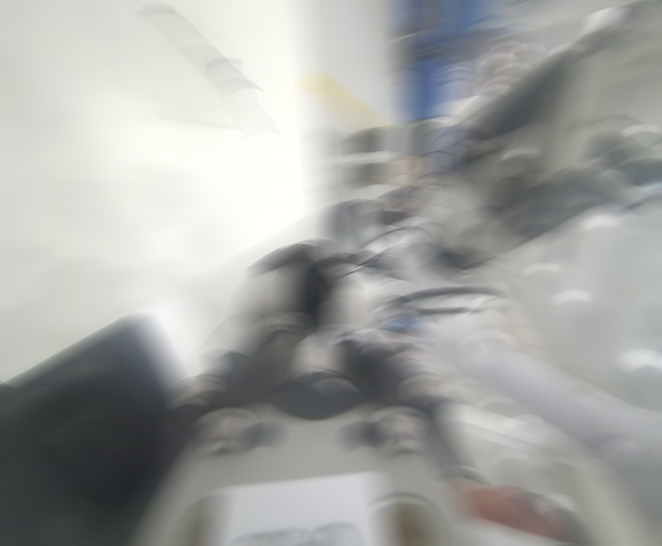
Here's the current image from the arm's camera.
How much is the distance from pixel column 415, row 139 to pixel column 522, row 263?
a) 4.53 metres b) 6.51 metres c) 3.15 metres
a)
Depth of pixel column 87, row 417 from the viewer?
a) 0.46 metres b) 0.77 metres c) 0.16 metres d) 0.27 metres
a)
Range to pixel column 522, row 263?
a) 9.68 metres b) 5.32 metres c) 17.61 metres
b)
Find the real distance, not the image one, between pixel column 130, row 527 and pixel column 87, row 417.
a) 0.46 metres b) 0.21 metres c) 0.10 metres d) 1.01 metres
b)
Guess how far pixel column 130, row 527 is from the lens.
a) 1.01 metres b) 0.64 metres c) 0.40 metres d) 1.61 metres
c)
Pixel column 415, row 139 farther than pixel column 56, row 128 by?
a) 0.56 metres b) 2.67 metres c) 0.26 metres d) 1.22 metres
b)
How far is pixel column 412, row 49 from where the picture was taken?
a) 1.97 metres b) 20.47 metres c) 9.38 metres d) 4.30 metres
d)
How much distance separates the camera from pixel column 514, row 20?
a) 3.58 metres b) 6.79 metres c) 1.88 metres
a)
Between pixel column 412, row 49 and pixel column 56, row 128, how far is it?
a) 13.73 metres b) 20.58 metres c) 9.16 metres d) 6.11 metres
d)
